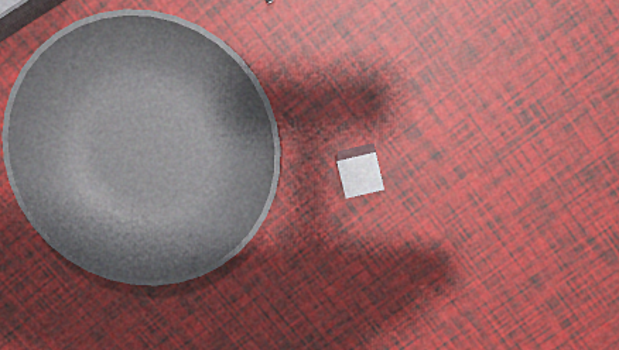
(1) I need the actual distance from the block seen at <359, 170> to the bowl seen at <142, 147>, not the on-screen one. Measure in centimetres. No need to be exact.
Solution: 12
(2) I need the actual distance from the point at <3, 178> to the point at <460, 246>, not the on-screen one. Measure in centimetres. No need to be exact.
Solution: 26
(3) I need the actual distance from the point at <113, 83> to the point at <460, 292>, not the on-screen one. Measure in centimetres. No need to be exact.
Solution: 23
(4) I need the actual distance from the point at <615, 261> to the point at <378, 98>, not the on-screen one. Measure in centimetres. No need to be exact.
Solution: 17
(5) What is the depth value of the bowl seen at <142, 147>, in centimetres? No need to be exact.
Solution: 43
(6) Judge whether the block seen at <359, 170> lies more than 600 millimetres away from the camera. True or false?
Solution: false
